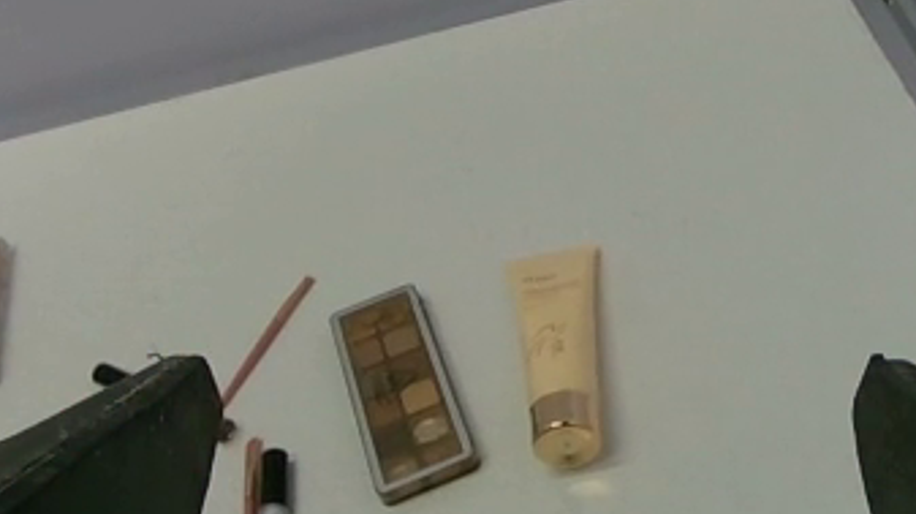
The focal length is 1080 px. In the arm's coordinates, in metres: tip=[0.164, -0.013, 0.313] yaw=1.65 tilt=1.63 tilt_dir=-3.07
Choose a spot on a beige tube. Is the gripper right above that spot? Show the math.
Beige tube: at (553, 286)
Where the gripper would land: below the picture
Offset right in the picture ≈ -0.057 m
Offset up in the picture ≈ 0.291 m
Picture right, in the arm's axes = (cos(yaw), sin(yaw)) = (cos(1.65), sin(1.65)) = (-0.079, 0.997)
Picture up, in the arm's axes = (-sin(yaw), cos(yaw)) = (-0.997, -0.079)
Move = offset right × picture right + offset up × picture up = -0.057 × (-0.079, 0.997) + 0.291 × (-0.997, -0.079) = (-0.286, -0.080) m
Goal = tip + move = (0.164, -0.013) + (-0.286, -0.080) = (-0.122, -0.093) m
Distance to move = √((-0.286)² + (-0.080)²) = 0.297 m
Lined up (within 0.02 m)? 0.297 ≥ 0.02, so no
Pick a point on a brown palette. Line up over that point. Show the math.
Brown palette: at (419, 450)
Where the gripper would land: below the picture
Offset right in the picture ≈ -0.126 m
Offset up in the picture ≈ 0.203 m
Picture right, in the arm's axes = (cos(yaw), sin(yaw)) = (cos(1.65), sin(1.65)) = (-0.079, 0.997)
Picture up, in the arm's axes = (-sin(yaw), cos(yaw)) = (-0.997, -0.079)
Move = offset right × picture right + offset up × picture up = -0.126 × (-0.079, 0.997) + 0.203 × (-0.997, -0.079) = (-0.192, -0.142) m
Goal = tip + move = (0.164, -0.013) + (-0.192, -0.142) = (-0.028, -0.155) m
Distance to move = √((-0.192)² + (-0.142)²) = 0.239 m
Lined up already (within 0.02 m)? 0.239 ≥ 0.02, so no
